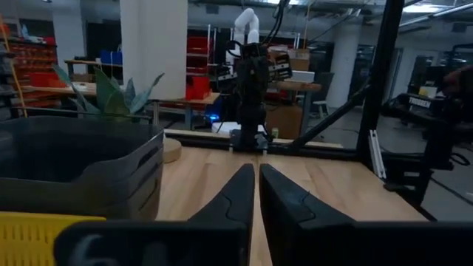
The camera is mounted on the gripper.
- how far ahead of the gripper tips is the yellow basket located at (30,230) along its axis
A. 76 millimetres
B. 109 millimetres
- A. 76 millimetres
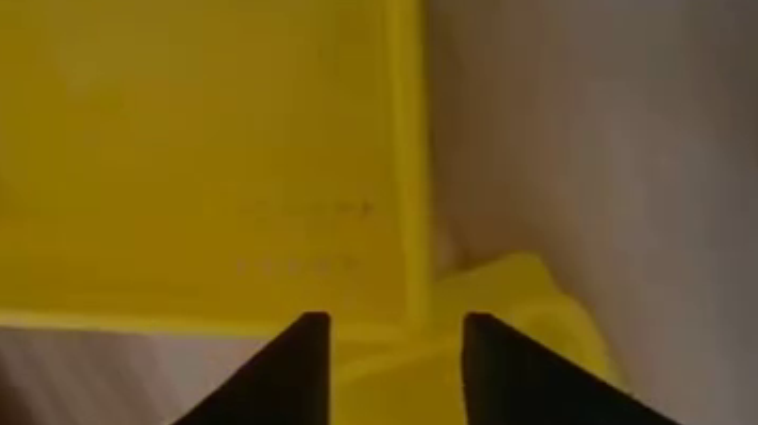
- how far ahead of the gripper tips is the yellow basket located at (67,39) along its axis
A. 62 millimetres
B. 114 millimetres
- B. 114 millimetres
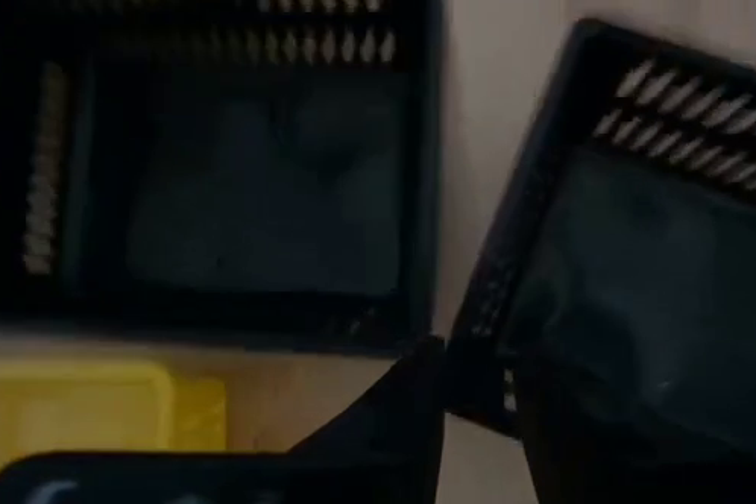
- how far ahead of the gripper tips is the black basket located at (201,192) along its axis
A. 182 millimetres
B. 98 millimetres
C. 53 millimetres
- B. 98 millimetres
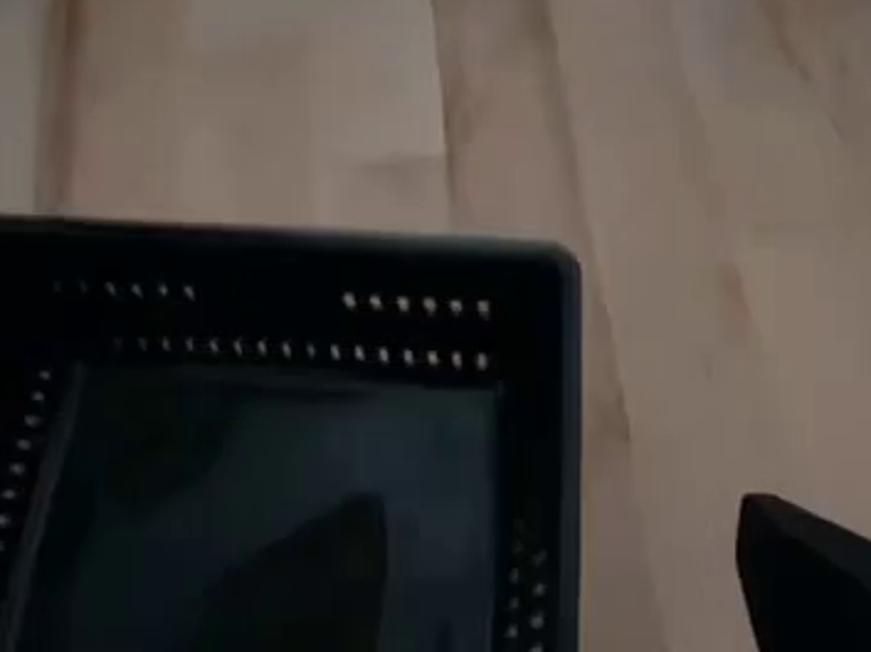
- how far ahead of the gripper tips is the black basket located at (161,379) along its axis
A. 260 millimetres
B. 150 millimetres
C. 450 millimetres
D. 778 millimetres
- B. 150 millimetres
